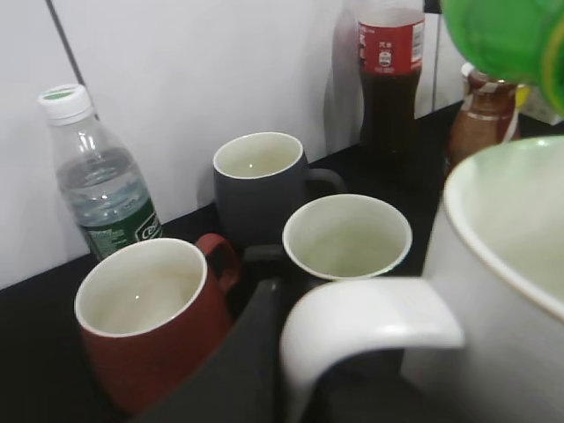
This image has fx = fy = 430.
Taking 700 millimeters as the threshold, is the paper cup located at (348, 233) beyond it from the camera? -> No.
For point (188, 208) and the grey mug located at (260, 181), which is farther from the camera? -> Point (188, 208).
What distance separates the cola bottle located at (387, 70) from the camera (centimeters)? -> 40 centimeters.
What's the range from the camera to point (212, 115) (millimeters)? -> 398 millimeters.
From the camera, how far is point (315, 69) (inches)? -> 17 inches.
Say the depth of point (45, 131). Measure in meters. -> 0.33 meters.
